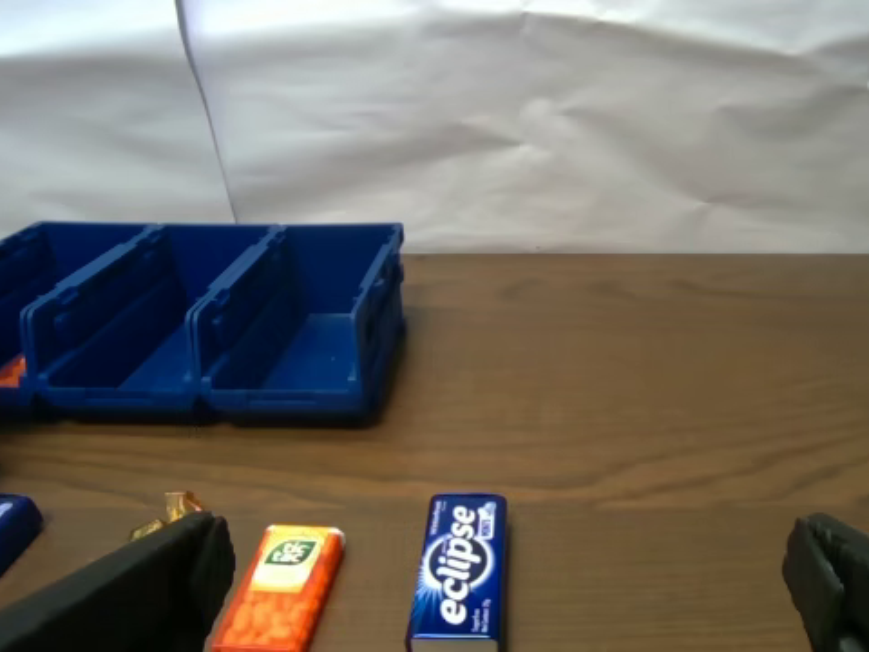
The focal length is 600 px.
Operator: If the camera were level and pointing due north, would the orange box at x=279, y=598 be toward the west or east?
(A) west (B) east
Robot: A
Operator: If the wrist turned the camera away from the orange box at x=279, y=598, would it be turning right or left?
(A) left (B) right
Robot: B
